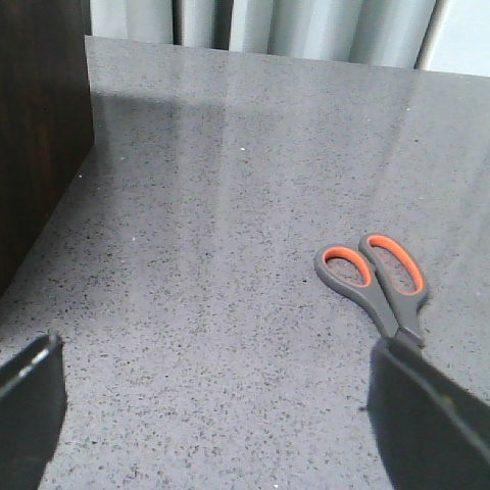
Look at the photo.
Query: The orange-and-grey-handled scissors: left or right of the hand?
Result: right
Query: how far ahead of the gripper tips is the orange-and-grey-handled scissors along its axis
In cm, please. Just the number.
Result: 20.9
